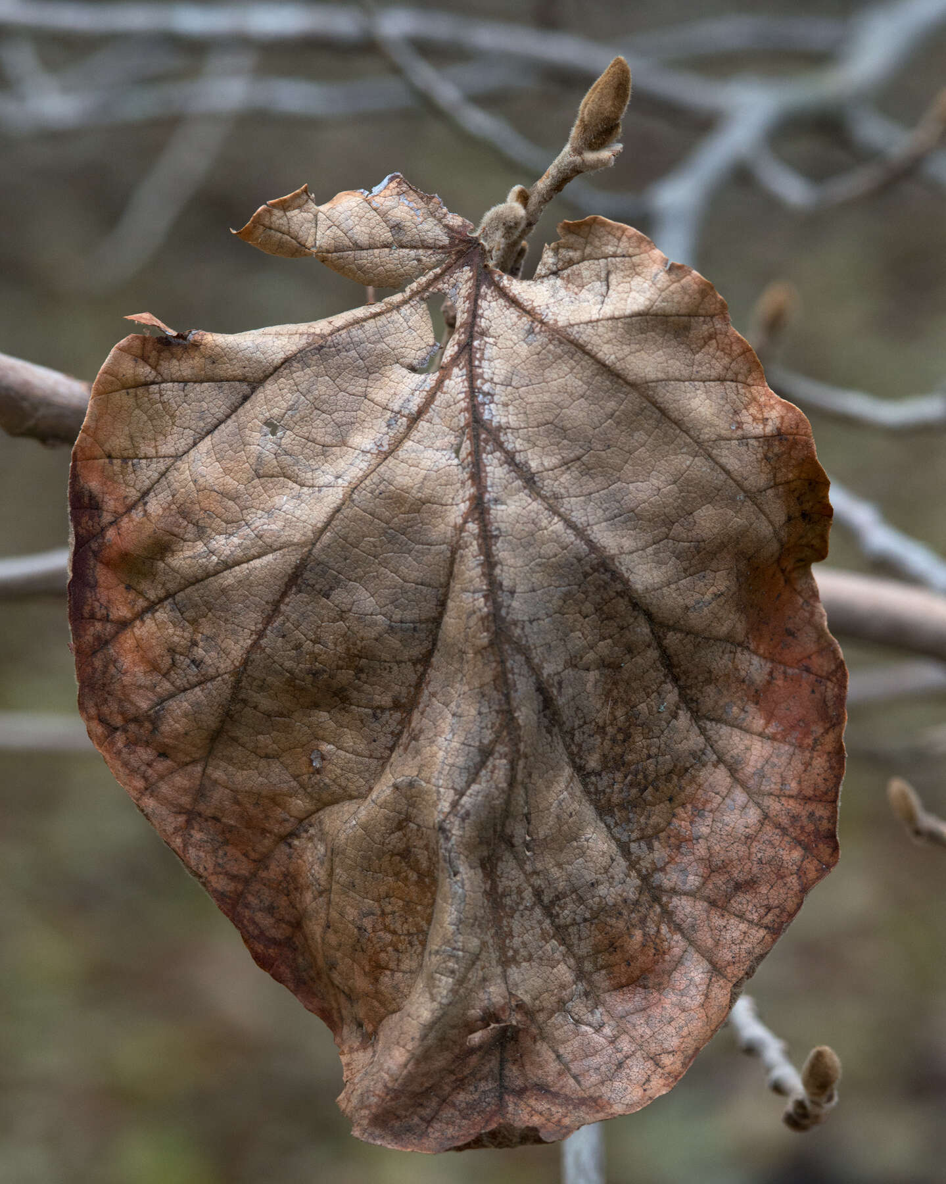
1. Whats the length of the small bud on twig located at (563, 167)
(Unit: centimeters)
2
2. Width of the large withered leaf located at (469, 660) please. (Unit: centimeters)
7
